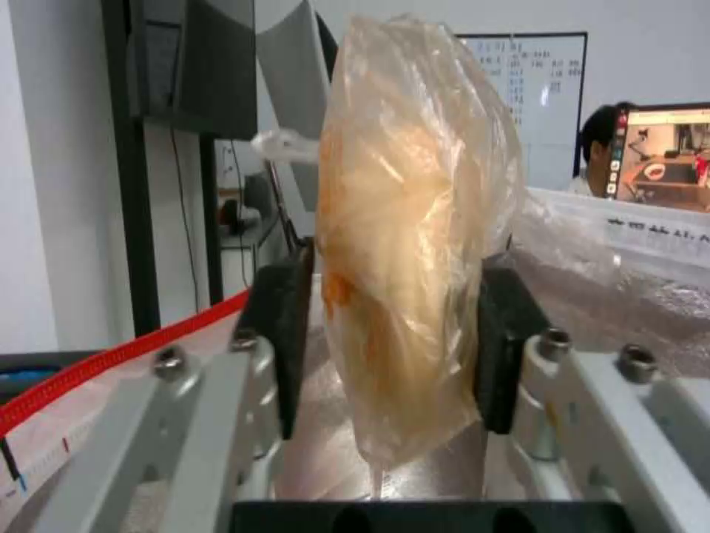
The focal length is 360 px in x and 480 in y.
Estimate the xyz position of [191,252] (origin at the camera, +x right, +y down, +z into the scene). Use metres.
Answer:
(-0.589, -0.030, 1.267)

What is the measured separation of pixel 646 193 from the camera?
90.3 cm

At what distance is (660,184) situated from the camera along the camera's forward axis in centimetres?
89.0

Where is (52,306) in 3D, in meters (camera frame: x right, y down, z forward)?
(-0.562, 0.059, 0.650)

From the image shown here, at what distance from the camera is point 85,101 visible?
2.370 feet

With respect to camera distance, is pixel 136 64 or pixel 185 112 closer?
pixel 136 64

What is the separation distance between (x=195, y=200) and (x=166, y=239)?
0.217 metres

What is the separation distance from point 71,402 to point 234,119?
1.142 meters

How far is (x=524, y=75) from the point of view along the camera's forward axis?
2675mm

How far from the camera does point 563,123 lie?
9.095 feet

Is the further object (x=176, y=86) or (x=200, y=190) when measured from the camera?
(x=200, y=190)

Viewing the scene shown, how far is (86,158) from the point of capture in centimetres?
73.2

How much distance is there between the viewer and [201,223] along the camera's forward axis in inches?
52.95

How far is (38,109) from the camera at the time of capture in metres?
0.618

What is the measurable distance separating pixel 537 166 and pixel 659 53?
3.418 ft

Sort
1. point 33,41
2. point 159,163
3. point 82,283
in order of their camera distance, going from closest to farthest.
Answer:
point 33,41 → point 82,283 → point 159,163

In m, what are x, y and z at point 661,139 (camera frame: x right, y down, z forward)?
(0.784, -0.240, 0.912)

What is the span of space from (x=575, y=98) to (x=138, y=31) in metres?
3.019

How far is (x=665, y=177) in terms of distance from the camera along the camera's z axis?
34.85 inches

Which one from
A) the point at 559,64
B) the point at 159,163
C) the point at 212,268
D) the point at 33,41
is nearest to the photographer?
the point at 33,41

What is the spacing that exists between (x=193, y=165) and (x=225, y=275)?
507mm

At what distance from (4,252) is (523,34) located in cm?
300.1

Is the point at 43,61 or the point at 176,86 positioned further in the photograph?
the point at 176,86
